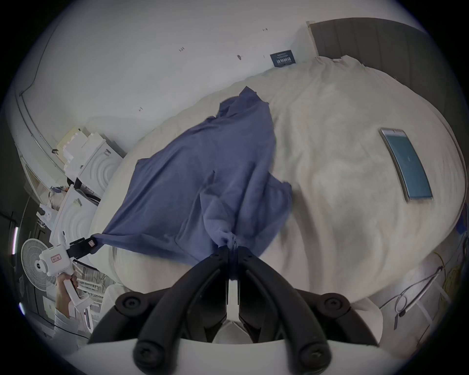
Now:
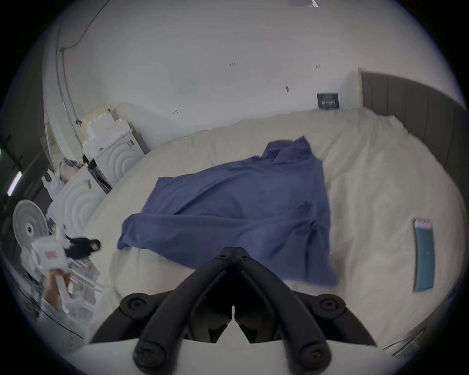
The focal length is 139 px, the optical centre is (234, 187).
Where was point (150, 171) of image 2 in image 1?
[129, 168]
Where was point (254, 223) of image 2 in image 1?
[210, 165]
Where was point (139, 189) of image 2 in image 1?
[122, 185]
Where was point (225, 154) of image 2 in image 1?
[187, 127]
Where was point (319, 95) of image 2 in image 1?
[272, 55]
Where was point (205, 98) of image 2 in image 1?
[164, 87]
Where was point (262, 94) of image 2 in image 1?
[216, 68]
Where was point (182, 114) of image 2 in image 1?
[147, 109]
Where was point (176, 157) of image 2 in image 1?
[149, 147]
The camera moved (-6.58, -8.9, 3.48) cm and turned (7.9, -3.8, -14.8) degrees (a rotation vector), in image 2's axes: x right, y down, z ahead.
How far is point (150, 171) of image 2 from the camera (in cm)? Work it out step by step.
Match in image 1: (129, 168)
Lens distortion: too large to triangulate
Depth ~ 76.8 cm
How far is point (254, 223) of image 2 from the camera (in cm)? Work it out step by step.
Match in image 1: (210, 165)
Lens distortion: small
With the camera's turn undone = (210, 165) rotated by (-7.9, 3.8, 14.8) degrees = (223, 180)
Disparity in y = 180 - 223 = -43 px
Pixels from centre = 180 - 187 = -7 px
Depth = (focal length * move down - pixels from centre * move ahead) / disparity = (139 * (-8.9) - (-7) * 3.48) / (-43) = (-1237.1 - (-24.36)) / (-43) = -1212.74 / (-43) = 28.2 cm
